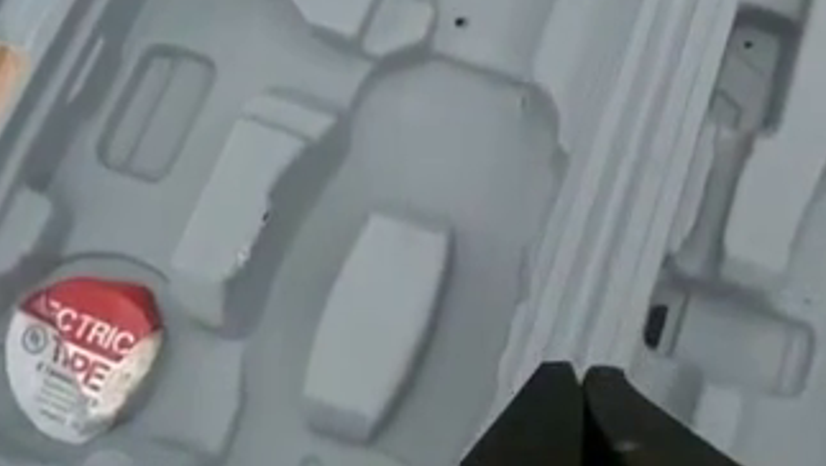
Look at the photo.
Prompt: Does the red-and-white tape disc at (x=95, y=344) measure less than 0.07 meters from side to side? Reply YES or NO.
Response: YES.

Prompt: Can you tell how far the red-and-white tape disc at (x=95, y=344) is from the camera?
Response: About 17.5 centimeters.

